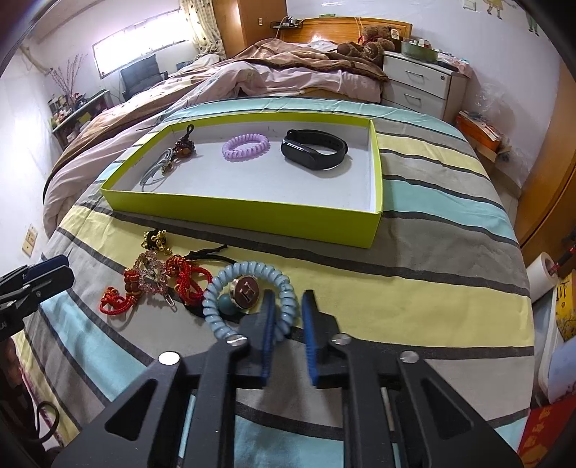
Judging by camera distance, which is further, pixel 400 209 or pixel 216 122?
pixel 216 122

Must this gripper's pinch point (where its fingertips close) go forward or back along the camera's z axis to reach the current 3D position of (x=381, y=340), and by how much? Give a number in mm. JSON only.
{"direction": "back", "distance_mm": 22}

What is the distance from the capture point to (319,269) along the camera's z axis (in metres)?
0.139

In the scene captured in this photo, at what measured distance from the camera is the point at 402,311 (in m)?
0.115

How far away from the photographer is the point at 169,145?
0.892 feet

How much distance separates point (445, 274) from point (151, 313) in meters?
0.206

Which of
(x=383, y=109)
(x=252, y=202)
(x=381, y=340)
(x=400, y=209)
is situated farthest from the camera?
(x=383, y=109)

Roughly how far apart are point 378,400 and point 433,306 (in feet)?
0.310

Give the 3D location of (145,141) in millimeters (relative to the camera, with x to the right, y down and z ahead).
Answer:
(-257, -183, 315)

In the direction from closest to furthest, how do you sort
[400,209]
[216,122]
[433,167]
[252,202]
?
[252,202], [400,209], [433,167], [216,122]

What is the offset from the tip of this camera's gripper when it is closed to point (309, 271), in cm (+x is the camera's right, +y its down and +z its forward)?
(1.3, -1.8, 1.0)

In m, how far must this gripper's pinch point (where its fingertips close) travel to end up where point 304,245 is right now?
0.042

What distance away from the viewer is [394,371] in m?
0.060

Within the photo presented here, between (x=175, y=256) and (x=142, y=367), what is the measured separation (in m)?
0.082

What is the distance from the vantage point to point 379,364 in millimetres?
64

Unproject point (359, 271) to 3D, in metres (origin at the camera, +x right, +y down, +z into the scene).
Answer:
(0.046, 0.019, 0.135)

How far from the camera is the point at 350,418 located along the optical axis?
0.144 feet

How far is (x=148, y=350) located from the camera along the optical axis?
11.2 cm

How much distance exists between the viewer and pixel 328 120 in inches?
8.49

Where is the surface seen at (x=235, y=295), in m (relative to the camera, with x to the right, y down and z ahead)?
(-0.028, 0.030, 0.119)

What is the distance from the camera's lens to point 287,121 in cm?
23.0

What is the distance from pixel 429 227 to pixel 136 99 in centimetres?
187.4

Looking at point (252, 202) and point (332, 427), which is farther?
point (252, 202)

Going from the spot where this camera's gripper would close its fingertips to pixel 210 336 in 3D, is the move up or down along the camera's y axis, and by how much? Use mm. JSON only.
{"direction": "down", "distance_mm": 20}

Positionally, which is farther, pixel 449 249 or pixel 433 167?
pixel 433 167

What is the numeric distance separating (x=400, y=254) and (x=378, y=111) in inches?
10.58

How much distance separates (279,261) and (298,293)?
0.026m
